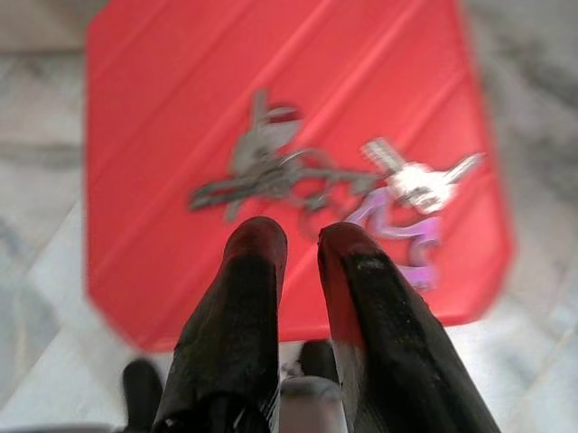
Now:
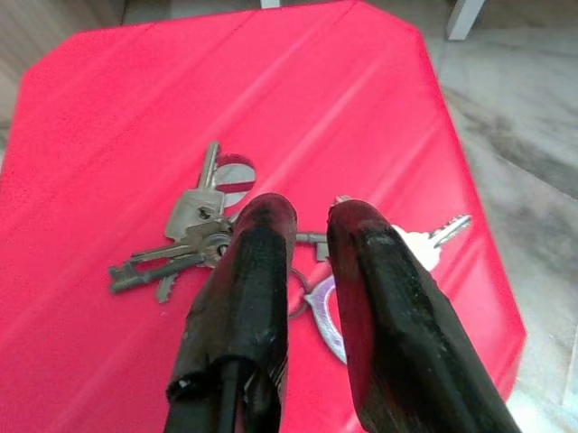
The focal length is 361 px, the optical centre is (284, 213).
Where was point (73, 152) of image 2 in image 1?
[147, 97]
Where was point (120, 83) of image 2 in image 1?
[178, 31]
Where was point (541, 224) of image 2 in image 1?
[559, 153]
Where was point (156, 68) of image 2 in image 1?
[209, 15]
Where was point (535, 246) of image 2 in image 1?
[549, 175]
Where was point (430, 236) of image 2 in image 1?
[444, 175]
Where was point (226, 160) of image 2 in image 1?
[275, 105]
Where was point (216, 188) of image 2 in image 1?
[268, 129]
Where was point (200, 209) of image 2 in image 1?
[256, 150]
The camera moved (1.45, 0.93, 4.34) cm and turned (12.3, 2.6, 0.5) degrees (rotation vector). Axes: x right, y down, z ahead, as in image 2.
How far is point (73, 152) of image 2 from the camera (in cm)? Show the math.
Match in image 1: (147, 97)
Lens distortion: small
With the camera's turn undone = (147, 97) rotated by (-12.3, -2.6, -0.5) degrees = (134, 178)
Parallax in x = 134 - 73 = 61 px
Pixels from centre = 134 - 284 = -150 px
Depth = (focal length * move right - pixels from centre * move ahead) / parallax = (361 * 1.45 - (-150) * 4.34) / 61 = (523.45 - (-651)) / 61 = 1174.45 / 61 = 19.3 cm
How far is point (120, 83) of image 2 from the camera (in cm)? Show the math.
Match in image 1: (178, 31)
Lens distortion: small
With the camera's turn undone = (178, 31) rotated by (-12.3, -2.6, -0.5) degrees = (168, 119)
Parallax in x = 168 - 120 = 48 px
Pixels from centre = 168 - 284 = -116 px
Depth = (focal length * move right - pixels from centre * move ahead) / parallax = (361 * 1.45 - (-116) * 4.34) / 48 = (523.45 - (-503.44)) / 48 = 1026.89 / 48 = 21.4 cm
